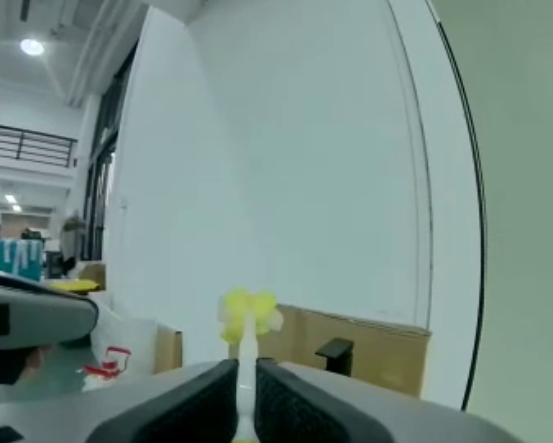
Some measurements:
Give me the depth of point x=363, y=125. 24.7 in.
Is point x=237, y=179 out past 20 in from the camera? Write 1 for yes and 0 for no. 1
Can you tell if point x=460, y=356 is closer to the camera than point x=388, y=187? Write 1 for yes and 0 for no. 1
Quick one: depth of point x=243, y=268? 32.5 in.
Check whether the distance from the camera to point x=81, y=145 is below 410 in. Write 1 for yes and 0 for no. 1
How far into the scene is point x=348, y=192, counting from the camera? 24.9 in.
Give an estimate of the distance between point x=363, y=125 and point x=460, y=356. 22.9 in.
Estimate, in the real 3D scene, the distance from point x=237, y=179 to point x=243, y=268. 13.0 in.
